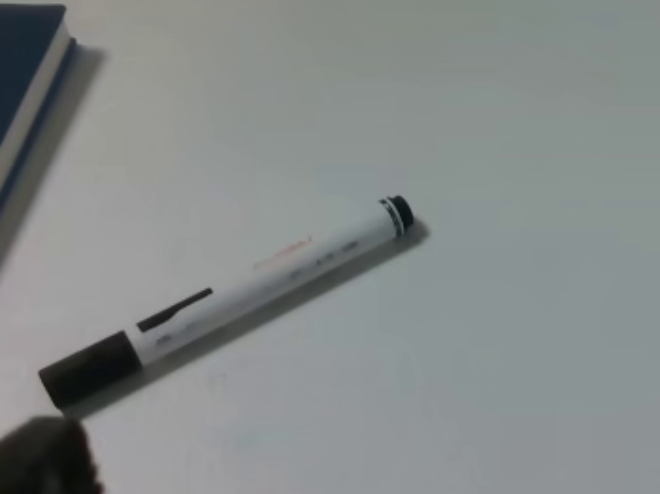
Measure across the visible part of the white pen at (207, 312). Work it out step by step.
True span ≈ 14.3 cm
Opposite edges: (47, 392), (410, 211)
Apparent span = sqrt((410 - 47)^2 + (392 - 211)^2) = 406 px
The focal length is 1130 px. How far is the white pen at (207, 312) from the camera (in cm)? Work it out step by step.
Depth = focal length * true span / apparent span = 1130 * 14.3 / 406 = 39.8 cm
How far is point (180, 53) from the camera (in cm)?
51.2
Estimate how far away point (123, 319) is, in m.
0.419
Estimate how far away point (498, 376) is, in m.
0.402
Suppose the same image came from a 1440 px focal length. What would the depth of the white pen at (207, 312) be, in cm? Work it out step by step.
Depth = focal length * true span / apparent span = 1440 * 14.3 / 406 = 50.7 cm
